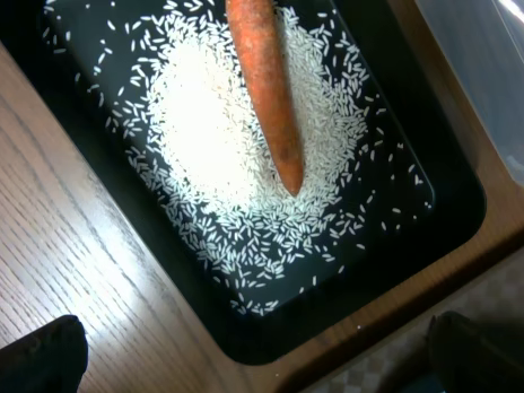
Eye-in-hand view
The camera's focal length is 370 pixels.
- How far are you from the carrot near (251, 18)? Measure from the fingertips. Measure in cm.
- 17.5 cm
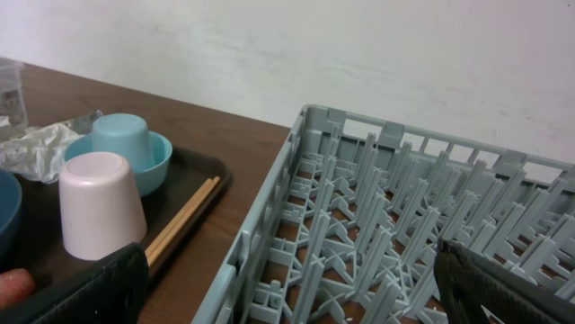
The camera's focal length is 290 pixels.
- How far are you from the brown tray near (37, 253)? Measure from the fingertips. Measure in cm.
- 29.4 cm
